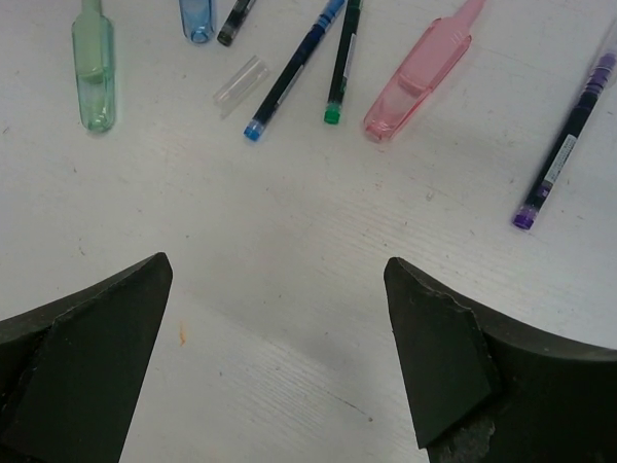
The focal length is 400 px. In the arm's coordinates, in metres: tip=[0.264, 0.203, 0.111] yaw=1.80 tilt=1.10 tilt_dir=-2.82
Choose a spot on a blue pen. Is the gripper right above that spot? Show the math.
Blue pen: pixel (298, 61)
Where the gripper would land: (308, 281)
Error right in the image ≈ -0.005 m
Error up in the image ≈ 0.138 m
Image right, in the arm's axes = (cos(yaw), sin(yaw)) = (cos(1.80), sin(1.80)) = (-0.227, 0.974)
Image up, in the arm's axes = (-sin(yaw), cos(yaw)) = (-0.974, -0.227)
Move = error right × image right + error up × image up = -0.005 × (-0.227, 0.974) + 0.138 × (-0.974, -0.227) = (-0.133, -0.036) m
Target = tip + move = (0.264, 0.203) + (-0.133, -0.036) = (0.131, 0.167) m
Length of the move = √((-0.133)² + (-0.036)²) = 0.138 m
Lined up (within 0.02 m)? 0.138 ≥ 0.02, so no
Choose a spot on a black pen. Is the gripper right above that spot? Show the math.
Black pen: pixel (242, 9)
Where the gripper would land: (308, 281)
Error right in the image ≈ -0.044 m
Error up in the image ≈ 0.179 m
Image right, in the arm's axes = (cos(yaw), sin(yaw)) = (cos(1.80), sin(1.80)) = (-0.227, 0.974)
Image up, in the arm's axes = (-sin(yaw), cos(yaw)) = (-0.974, -0.227)
Move = error right × image right + error up × image up = -0.044 × (-0.227, 0.974) + 0.179 × (-0.974, -0.227) = (-0.164, -0.083) m
Target = tip + move = (0.264, 0.203) + (-0.164, -0.083) = (0.100, 0.120) m
Length of the move = √((-0.164)² + (-0.083)²) = 0.184 m
Lined up (within 0.02 m)? 0.184 ≥ 0.02, so no
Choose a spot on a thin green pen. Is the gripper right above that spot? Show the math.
Thin green pen: pixel (353, 10)
Where the gripper would land: (308, 281)
Error right in the image ≈ 0.030 m
Error up in the image ≈ 0.170 m
Image right, in the arm's axes = (cos(yaw), sin(yaw)) = (cos(1.80), sin(1.80)) = (-0.227, 0.974)
Image up, in the arm's axes = (-sin(yaw), cos(yaw)) = (-0.974, -0.227)
Move = error right × image right + error up × image up = 0.030 × (-0.227, 0.974) + 0.170 × (-0.974, -0.227) = (-0.172, -0.009) m
Target = tip + move = (0.264, 0.203) + (-0.172, -0.009) = (0.092, 0.194) m
Length of the move = √((-0.172)² + (-0.009)²) = 0.172 m
Lined up (within 0.02 m)? 0.172 ≥ 0.02, so no
